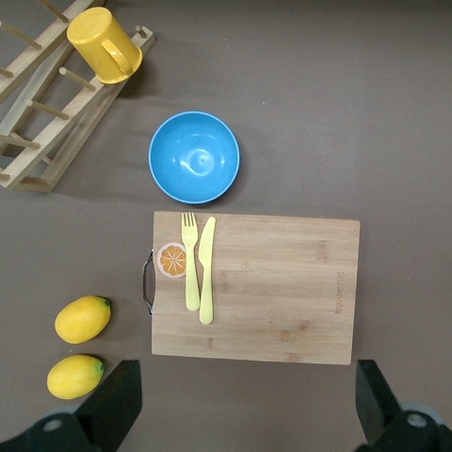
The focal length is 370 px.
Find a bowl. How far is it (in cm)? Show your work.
Position in the image: (195, 153)
Opposite edges: (194, 111), (194, 203)
Apparent size = 203 − 111 = 92 px
Actual size ≈ 13.5 cm
Distance from the camera = focal length × actual size ÷ apparent size = 370 × 13.5 ÷ 92 = 54.3 cm
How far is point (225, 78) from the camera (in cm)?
57.3
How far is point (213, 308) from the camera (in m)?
0.588
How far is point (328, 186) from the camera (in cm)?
58.2
